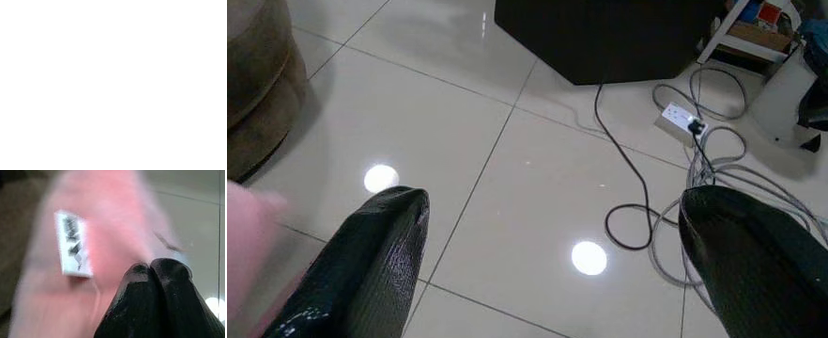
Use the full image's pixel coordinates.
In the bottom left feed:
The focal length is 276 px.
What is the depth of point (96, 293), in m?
0.116
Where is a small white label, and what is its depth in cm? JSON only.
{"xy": [71, 242], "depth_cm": 13.2}
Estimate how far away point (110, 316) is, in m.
0.067
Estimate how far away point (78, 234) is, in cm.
13.5
